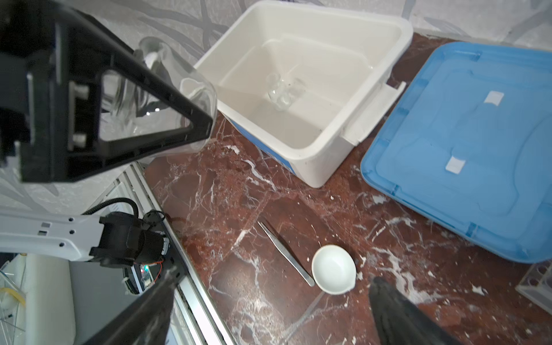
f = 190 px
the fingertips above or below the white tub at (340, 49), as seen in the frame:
Below.
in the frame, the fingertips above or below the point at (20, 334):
Above.
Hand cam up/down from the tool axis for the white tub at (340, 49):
Up.
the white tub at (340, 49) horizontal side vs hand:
Right.
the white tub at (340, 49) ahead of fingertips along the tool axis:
0.336 m.
